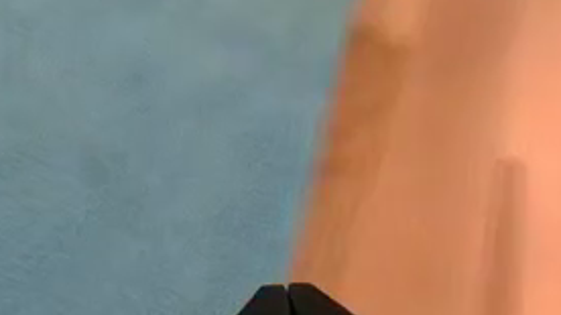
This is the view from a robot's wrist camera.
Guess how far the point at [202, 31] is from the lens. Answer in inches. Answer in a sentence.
The point at [202, 31] appears at a camera distance of 8.5 inches.
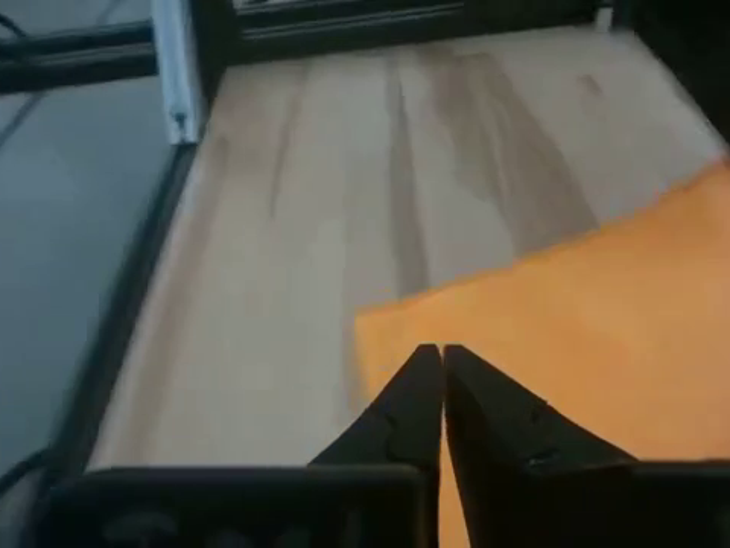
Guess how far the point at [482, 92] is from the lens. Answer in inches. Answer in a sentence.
The point at [482, 92] appears at a camera distance of 13.7 inches.
